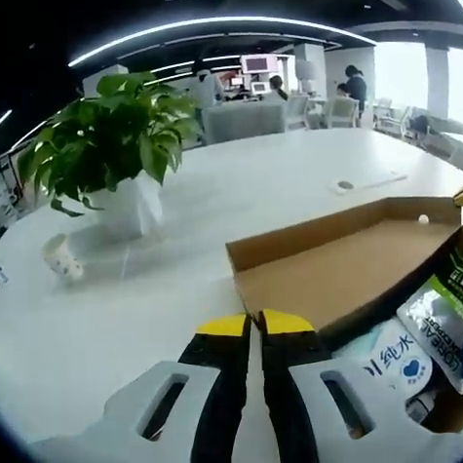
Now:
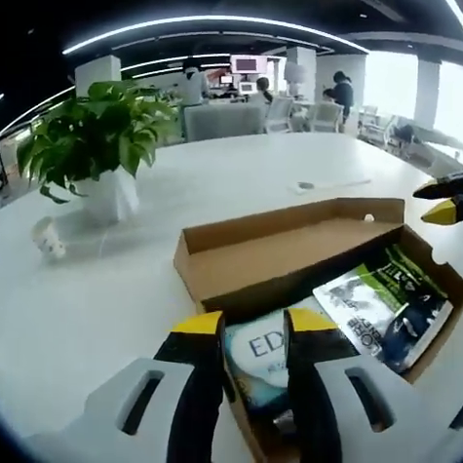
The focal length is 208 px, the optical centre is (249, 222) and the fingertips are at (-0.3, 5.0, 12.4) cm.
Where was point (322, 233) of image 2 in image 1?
[375, 238]
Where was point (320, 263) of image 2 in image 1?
[401, 282]
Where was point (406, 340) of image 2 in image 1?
out of view
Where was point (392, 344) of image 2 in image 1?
out of view
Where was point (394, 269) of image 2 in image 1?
[459, 275]
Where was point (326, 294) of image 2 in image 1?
[407, 312]
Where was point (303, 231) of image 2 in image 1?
[358, 237]
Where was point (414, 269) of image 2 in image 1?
out of view
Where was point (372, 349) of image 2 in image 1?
[453, 365]
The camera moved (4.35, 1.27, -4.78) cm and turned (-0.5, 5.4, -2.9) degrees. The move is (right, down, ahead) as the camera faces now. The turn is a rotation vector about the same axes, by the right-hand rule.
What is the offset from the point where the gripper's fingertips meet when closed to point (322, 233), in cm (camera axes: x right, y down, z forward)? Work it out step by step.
Match in image 1: (375, 238)
Lens distortion: too large to triangulate
Depth ≈ 30.6 cm
Right of the camera ≈ 11.2 cm
Down from the camera ≈ 1.7 cm
Offset = (right, down, depth) - fingertips = (11.2, 1.7, 30.6) - (-0.3, 5.0, 12.4) = (11.5, -3.3, 18.2) cm
Is that point where the fingertips would close? no
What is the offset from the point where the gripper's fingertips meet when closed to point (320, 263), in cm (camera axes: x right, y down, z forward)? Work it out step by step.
Match in image 1: (401, 282)
Lens distortion: too large to triangulate
Depth ≈ 19.8 cm
Right of the camera ≈ 7.1 cm
Down from the camera ≈ 4.1 cm
Offset = (right, down, depth) - fingertips = (7.1, 4.1, 19.8) - (-0.3, 5.0, 12.4) = (7.4, -0.9, 7.4) cm
Is that point where the fingertips would close? no
